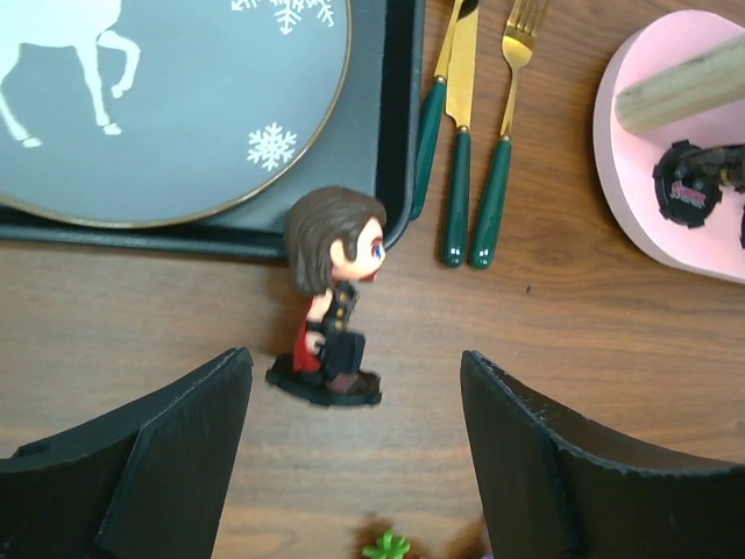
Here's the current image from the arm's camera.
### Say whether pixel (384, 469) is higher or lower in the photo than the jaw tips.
In the photo, pixel (384, 469) appears lower than the jaw tips.

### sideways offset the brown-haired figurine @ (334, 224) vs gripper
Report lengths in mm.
Around 10 millimeters left.

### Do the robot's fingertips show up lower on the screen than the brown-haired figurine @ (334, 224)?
Yes.

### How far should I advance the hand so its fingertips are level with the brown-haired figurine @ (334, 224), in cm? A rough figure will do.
Close to 7 centimeters.

